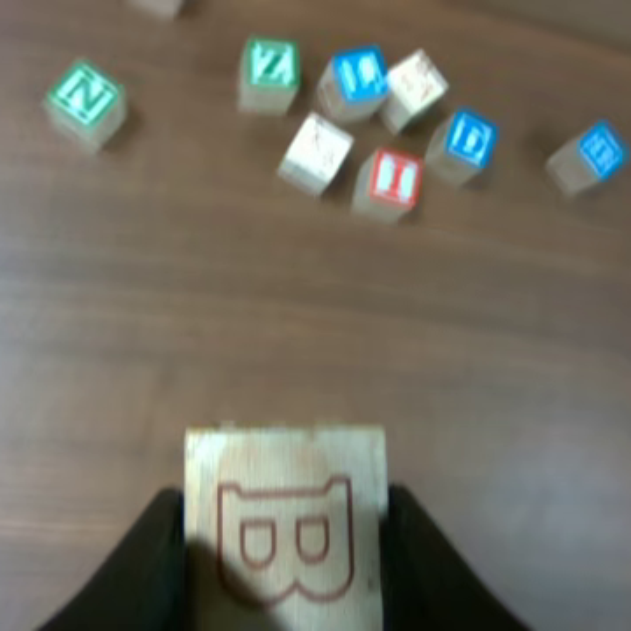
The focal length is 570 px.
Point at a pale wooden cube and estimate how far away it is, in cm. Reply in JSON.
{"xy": [283, 484], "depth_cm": 8.1}
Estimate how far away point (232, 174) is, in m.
0.350
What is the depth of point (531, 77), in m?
0.403
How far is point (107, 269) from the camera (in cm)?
32.7
